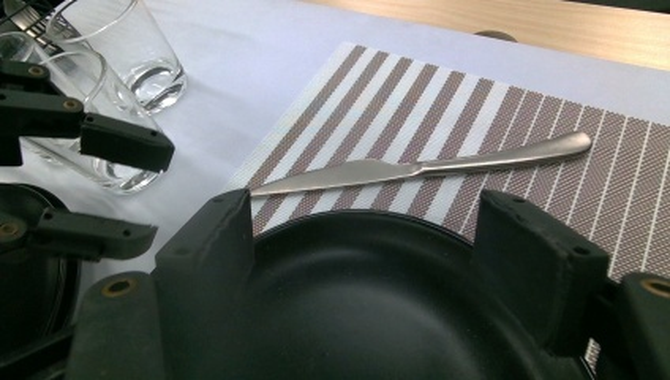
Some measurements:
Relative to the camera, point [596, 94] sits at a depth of 239 mm.
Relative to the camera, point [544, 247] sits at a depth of 72 mm.
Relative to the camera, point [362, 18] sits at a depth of 331 mm.
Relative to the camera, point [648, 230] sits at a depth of 189 mm.
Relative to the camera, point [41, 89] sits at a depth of 163 mm.
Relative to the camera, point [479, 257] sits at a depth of 98 mm.
